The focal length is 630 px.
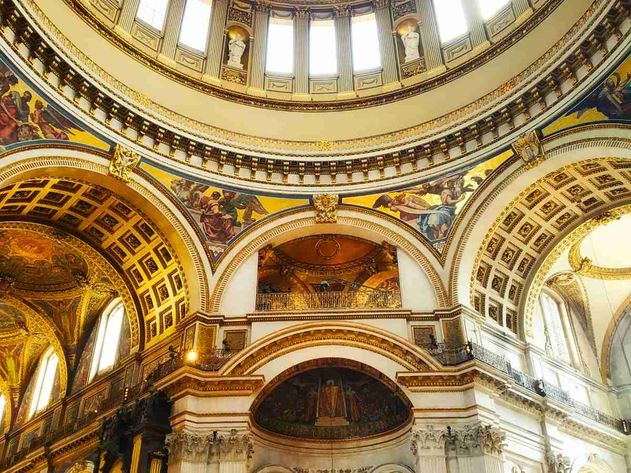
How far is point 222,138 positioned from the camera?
73.9 feet

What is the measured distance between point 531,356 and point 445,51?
11537 mm

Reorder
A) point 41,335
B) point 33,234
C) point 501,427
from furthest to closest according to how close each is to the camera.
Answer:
point 41,335 > point 33,234 > point 501,427

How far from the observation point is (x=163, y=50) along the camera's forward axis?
927 inches

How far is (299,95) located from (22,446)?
1854 centimetres

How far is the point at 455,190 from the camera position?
2106 centimetres

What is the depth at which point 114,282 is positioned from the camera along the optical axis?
23.0 meters

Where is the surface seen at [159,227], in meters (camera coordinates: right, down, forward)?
(-5.16, -0.30, 20.94)

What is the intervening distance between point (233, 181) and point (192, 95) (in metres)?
3.96

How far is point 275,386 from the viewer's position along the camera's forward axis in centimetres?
1902

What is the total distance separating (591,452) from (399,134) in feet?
41.5

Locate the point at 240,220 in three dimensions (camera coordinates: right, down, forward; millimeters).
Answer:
(-2555, -529, 21641)

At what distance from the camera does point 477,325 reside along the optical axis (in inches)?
777

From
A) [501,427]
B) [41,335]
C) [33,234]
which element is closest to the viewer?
[501,427]

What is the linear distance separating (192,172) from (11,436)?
15701 mm

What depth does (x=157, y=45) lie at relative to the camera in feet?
77.4

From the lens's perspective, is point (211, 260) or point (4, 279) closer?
point (211, 260)

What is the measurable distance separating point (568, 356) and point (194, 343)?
564 inches

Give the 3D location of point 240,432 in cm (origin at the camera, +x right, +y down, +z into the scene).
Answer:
(-211, 551, 1786)

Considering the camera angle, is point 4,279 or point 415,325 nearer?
point 415,325

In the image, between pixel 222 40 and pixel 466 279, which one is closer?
pixel 466 279

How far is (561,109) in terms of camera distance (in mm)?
18703

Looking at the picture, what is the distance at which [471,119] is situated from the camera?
21078mm
